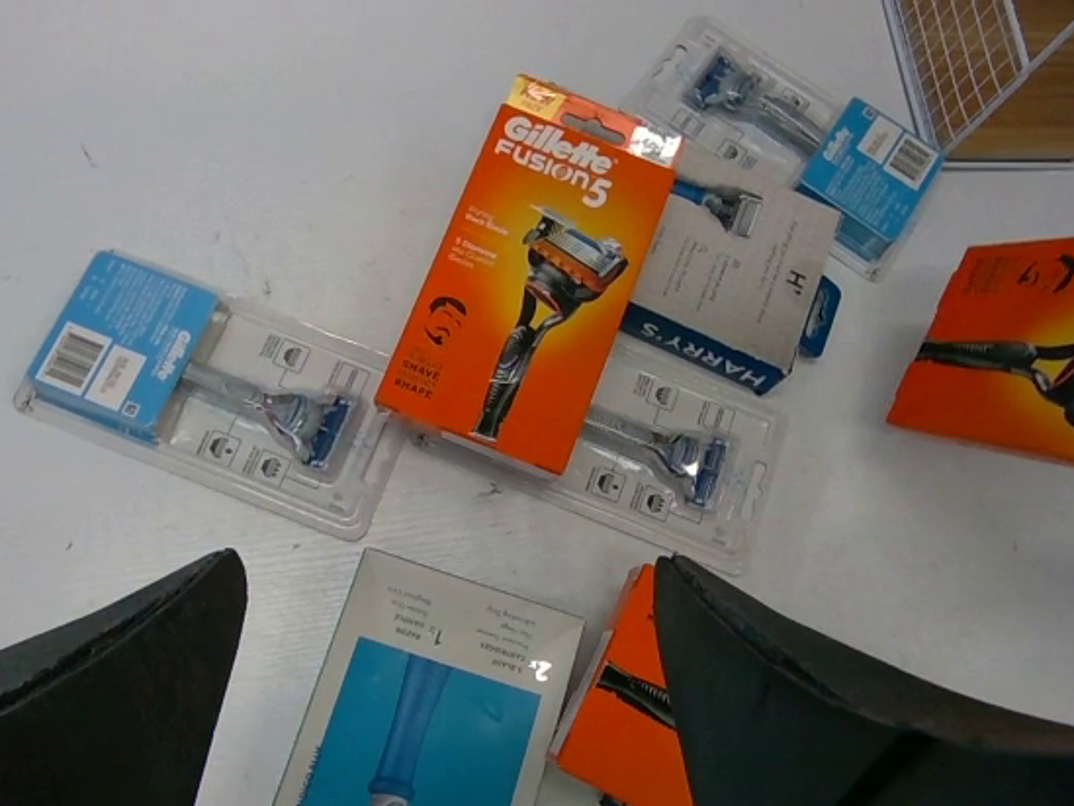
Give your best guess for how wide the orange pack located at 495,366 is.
3.8 in

